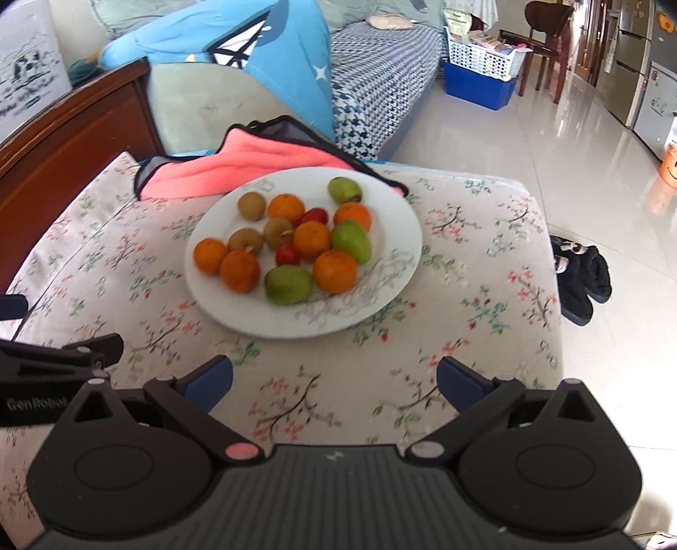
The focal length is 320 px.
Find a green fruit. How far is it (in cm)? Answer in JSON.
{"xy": [349, 237], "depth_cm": 23.1}
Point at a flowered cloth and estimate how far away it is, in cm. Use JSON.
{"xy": [478, 300], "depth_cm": 22.9}
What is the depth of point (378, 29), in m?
1.060
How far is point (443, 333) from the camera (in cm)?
21.4
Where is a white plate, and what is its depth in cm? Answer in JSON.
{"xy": [396, 237], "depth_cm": 25.7}
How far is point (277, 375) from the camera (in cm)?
19.8
